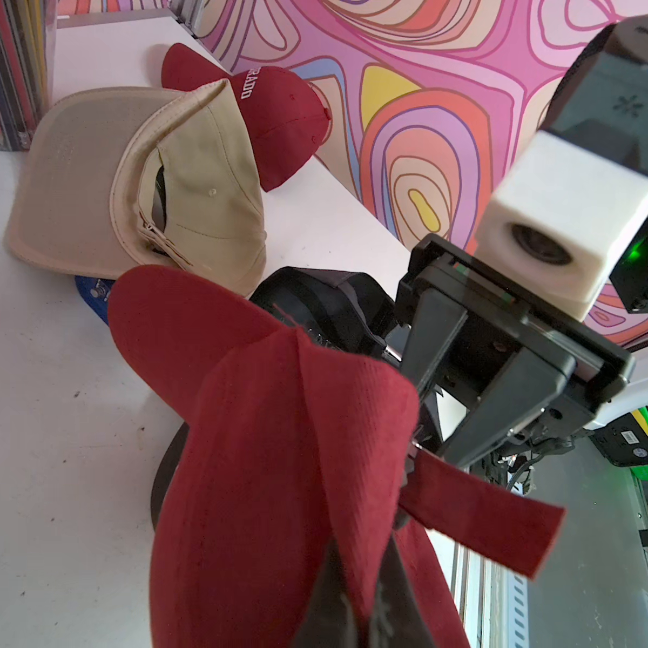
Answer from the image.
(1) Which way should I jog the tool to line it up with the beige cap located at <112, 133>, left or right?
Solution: Left
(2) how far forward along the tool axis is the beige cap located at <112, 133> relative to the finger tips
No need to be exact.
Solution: Roughly 30 cm
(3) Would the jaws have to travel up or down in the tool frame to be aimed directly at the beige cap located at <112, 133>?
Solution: Up
